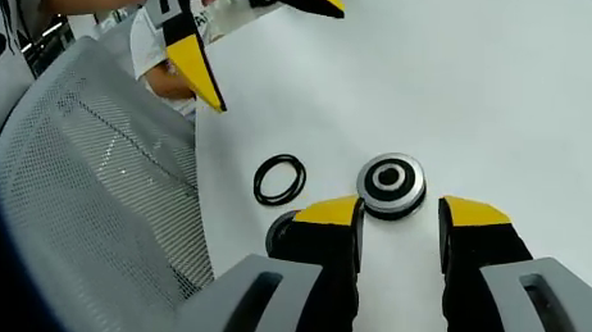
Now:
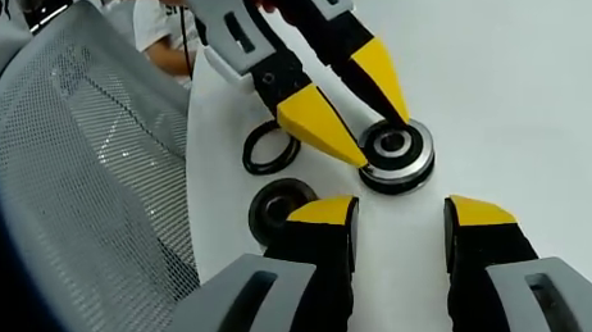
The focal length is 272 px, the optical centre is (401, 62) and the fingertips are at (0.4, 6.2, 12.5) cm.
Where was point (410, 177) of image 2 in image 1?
[404, 206]
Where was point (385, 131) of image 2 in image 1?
[381, 166]
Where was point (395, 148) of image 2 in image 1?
[391, 181]
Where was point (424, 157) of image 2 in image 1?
[417, 186]
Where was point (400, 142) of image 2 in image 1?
[395, 176]
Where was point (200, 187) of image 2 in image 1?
[215, 218]
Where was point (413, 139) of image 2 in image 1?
[406, 173]
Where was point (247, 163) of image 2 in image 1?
[258, 195]
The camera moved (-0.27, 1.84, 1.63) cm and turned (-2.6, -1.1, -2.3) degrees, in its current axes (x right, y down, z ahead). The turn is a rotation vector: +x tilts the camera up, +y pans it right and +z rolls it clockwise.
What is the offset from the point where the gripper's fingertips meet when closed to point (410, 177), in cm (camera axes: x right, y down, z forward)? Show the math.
Match in image 1: (404, 206)
Lens distortion: too large to triangulate
Depth by eye ≈ 12.5 cm
Right of the camera ≈ 0.4 cm
Down from the camera ≈ 5.6 cm
Offset = (right, down, depth) - fingertips = (0.4, 5.6, 12.5) - (0.4, 6.2, 12.5) = (0.0, -0.6, 0.0) cm
Between the fingers? yes
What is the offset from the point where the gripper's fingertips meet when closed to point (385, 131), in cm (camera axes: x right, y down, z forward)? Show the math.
Match in image 1: (381, 166)
Lens distortion: too large to triangulate
Depth by eye ≈ 14.6 cm
Right of the camera = (x - centre x) × depth / focal length = (385 - 401) × 14.6 / 272 = -0.9 cm
Down from the camera = (y - centre y) × depth / focal length = (131 - 62) × 14.6 / 272 = 3.7 cm
Offset = (right, down, depth) - fingertips = (-0.9, 3.7, 14.6) - (0.4, 6.2, 12.5) = (-1.3, -2.5, 2.1) cm
Between the fingers? no
